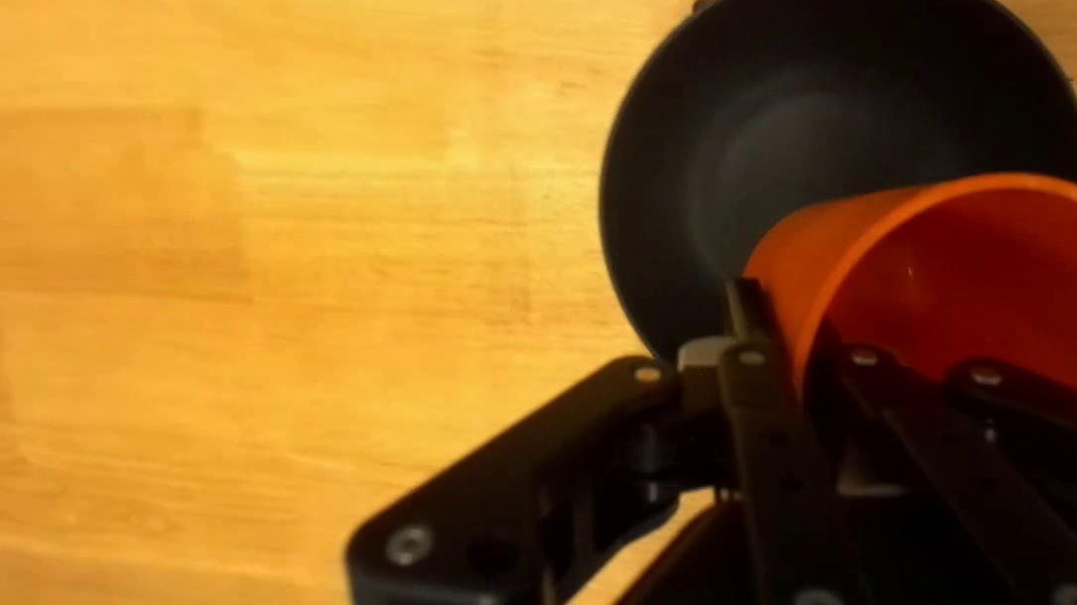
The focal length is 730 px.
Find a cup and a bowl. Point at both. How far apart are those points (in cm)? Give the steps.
Cup: pixel (1003, 288), depth ≈ 18.9 cm
Bowl: pixel (794, 140), depth ≈ 31.7 cm
Gap in the image plane ≈ 6.4 cm
Depth gap = 31.7 − 18.9 = 12.8 cm
Distance = √(gap in the image plane² + depth gap²) = √(6.4² + 12.8²) = 14.3 cm
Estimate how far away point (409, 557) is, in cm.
8.2
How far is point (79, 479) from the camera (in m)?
0.408
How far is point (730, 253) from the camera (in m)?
0.327
